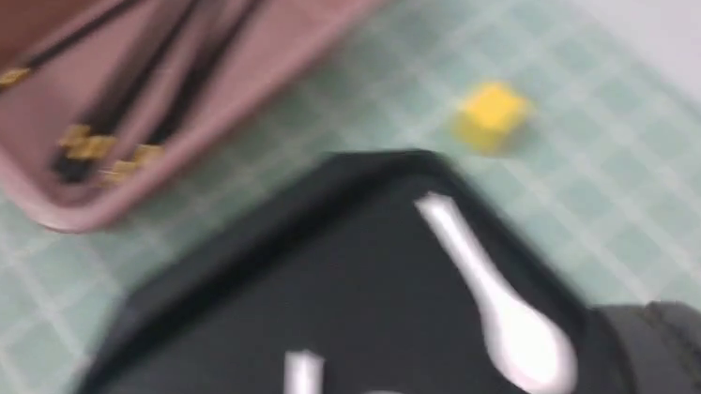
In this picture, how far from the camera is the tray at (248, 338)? I'd say 0.535 meters.
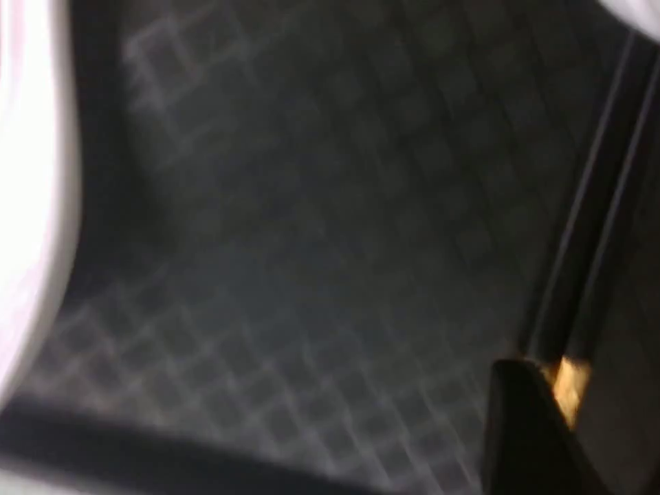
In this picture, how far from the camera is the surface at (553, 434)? I'd say 0.087 meters.
